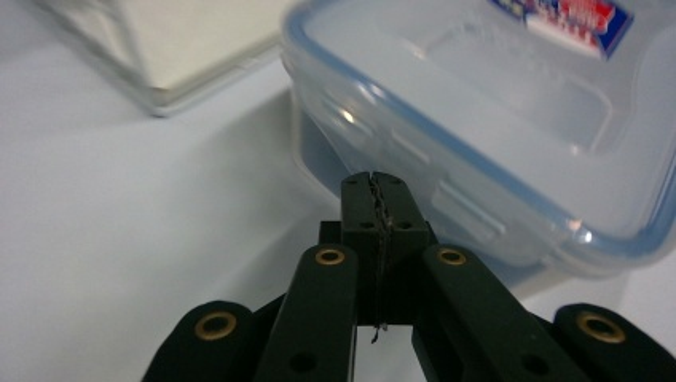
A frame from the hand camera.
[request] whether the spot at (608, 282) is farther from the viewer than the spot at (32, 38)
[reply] no
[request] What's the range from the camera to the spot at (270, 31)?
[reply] about 7.6 inches
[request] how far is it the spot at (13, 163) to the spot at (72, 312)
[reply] about 2.8 inches
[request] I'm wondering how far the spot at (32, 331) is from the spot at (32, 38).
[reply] about 6.0 inches
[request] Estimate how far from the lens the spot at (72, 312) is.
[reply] about 4.4 inches
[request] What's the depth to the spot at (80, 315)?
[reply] about 4.4 inches
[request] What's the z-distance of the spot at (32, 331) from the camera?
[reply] about 4.2 inches
